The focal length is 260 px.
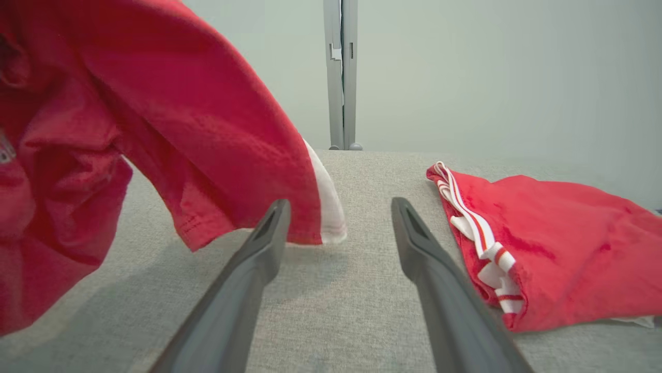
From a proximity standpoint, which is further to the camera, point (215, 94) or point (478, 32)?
point (478, 32)

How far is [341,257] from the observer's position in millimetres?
223

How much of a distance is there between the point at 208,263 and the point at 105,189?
0.340 ft

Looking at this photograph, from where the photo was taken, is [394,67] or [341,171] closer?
[341,171]

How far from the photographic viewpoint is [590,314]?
0.16 meters

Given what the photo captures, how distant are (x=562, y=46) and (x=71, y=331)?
35.85 inches

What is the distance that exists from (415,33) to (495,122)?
31.0 cm

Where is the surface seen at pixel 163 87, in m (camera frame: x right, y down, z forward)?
(-0.083, -0.050, 0.126)

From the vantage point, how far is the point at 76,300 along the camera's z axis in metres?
0.20

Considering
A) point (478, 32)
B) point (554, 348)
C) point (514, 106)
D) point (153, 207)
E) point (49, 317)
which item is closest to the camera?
point (554, 348)

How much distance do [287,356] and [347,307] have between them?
0.168 ft

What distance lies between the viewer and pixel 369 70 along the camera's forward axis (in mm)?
642

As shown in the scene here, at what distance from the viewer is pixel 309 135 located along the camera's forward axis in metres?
0.75

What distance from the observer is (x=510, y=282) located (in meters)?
0.16

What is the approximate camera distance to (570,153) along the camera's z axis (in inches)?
26.08

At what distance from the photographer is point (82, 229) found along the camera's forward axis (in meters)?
0.14

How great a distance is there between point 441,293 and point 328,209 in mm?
129

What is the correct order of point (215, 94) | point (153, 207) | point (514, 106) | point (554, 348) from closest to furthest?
point (215, 94) < point (554, 348) < point (153, 207) < point (514, 106)

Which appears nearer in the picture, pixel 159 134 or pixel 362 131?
pixel 159 134

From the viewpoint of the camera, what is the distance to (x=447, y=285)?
0.07m

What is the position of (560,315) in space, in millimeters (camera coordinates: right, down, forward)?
(147, 82, 155)

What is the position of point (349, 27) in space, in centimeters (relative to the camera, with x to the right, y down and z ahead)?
(4.8, -37.4, 59.7)
